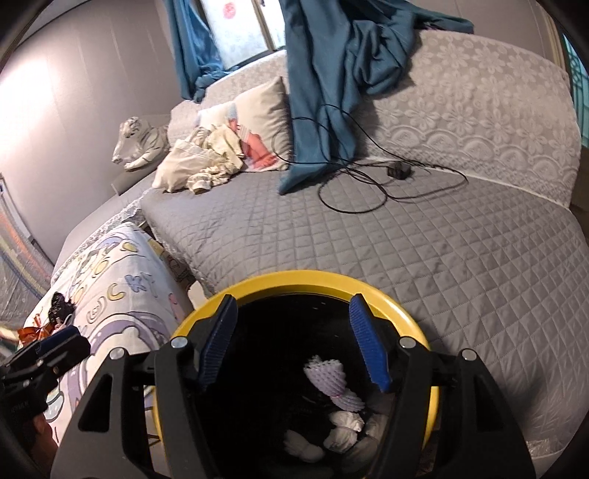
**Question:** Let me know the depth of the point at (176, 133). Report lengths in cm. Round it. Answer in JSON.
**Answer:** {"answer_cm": 168}

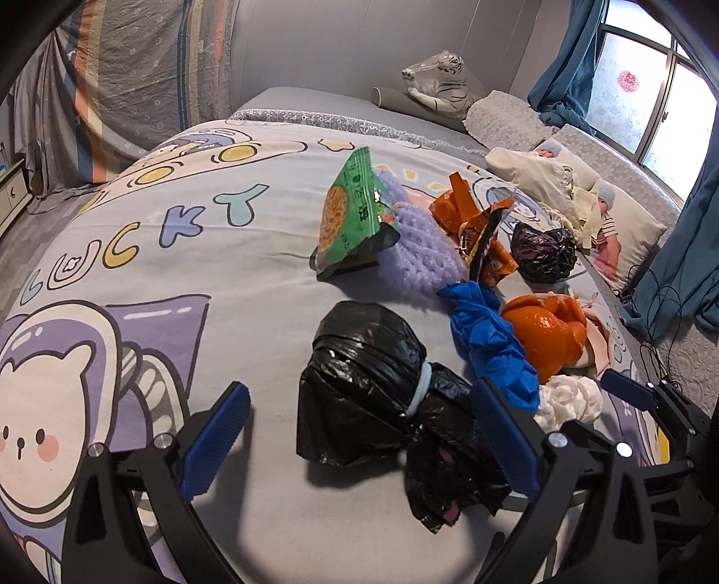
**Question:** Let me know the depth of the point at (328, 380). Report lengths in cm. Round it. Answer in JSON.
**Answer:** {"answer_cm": 10}

